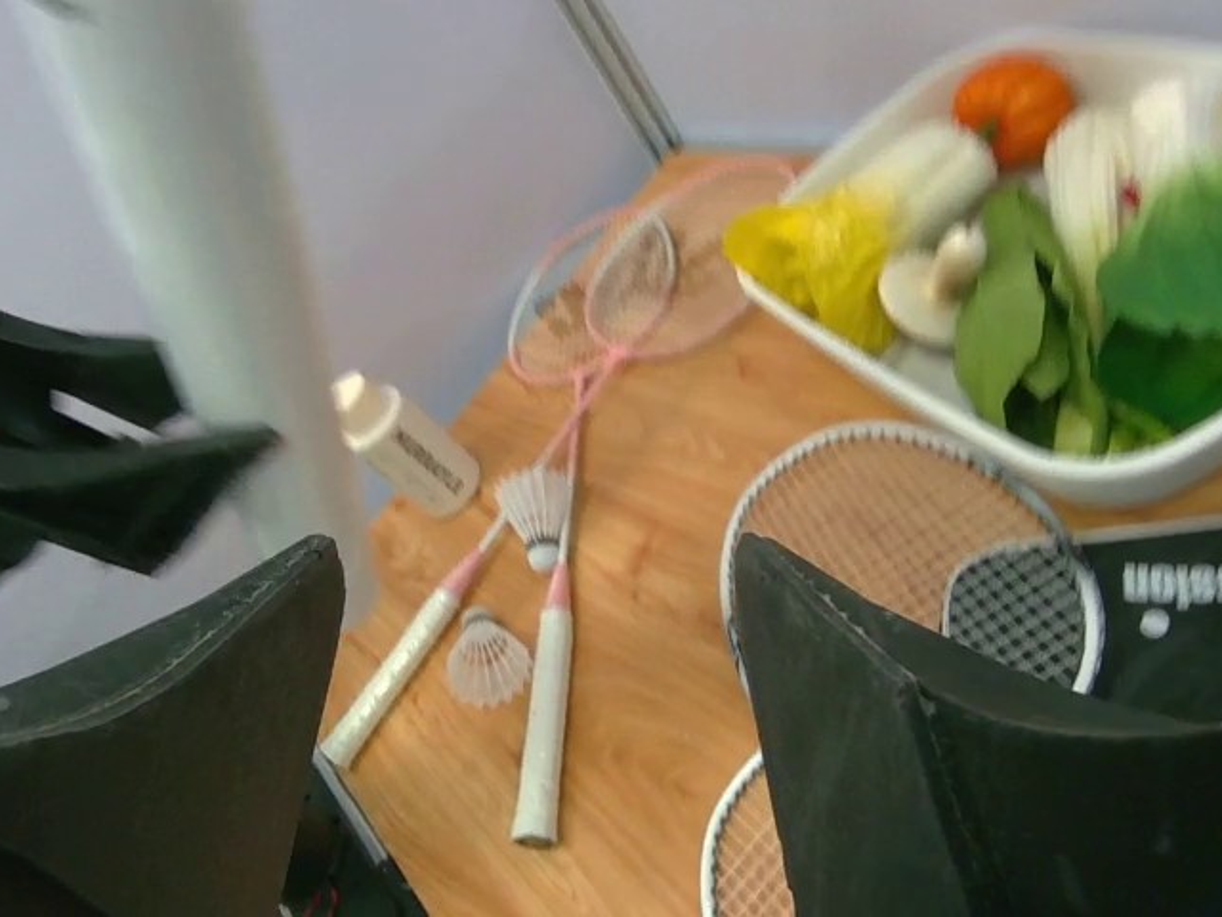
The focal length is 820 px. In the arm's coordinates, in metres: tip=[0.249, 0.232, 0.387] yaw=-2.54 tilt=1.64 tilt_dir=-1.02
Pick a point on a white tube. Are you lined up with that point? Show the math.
White tube: at (151, 75)
Spot straight below the gripper: below the picture
Offset right in the picture ≈ -0.083 m
Offset up in the picture ≈ 0.165 m
Picture right, in the arm's axes = (cos(yaw), sin(yaw)) = (cos(-2.54), sin(-2.54)) = (-0.824, -0.566)
Picture up, in the arm's axes = (-sin(yaw), cos(yaw)) = (0.566, -0.824)
Move = offset right × picture right + offset up × picture up = -0.083 × (-0.824, -0.566) + 0.165 × (0.566, -0.824) = (0.162, -0.089) m
New position = tip + move = (0.249, 0.232) + (0.162, -0.089) = (0.411, 0.143) m
Distance to move = √(0.162² + (-0.089)²) = 0.185 m
Lined up (within 0.02 m)? 0.185 ≥ 0.02, so no
